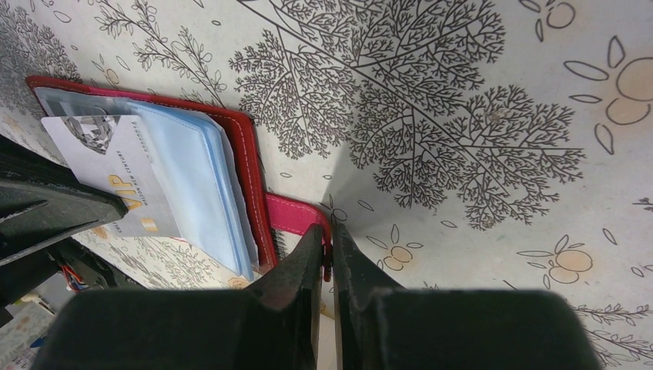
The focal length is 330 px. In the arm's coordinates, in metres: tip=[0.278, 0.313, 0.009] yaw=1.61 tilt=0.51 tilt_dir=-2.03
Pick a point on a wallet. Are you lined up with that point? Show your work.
Wallet: pixel (277, 212)
Where the gripper would land: (332, 223)
Offset right in the image ≈ -0.028 m
Offset up in the image ≈ -0.001 m
Image right, in the arm's axes = (cos(yaw), sin(yaw)) = (cos(1.61), sin(1.61)) = (-0.039, 0.999)
Image up, in the arm's axes = (-sin(yaw), cos(yaw)) = (-0.999, -0.039)
Move = offset right × image right + offset up × image up = -0.028 × (-0.039, 0.999) + (-0.001) × (-0.999, -0.039) = (0.002, -0.028) m
New position = tip + move = (0.278, 0.313) + (0.002, -0.028) = (0.280, 0.285) m
Length of the move = √(0.002² + (-0.028)²) = 0.028 m
Lined up (within 0.02 m)? 0.028 ≥ 0.02, so no
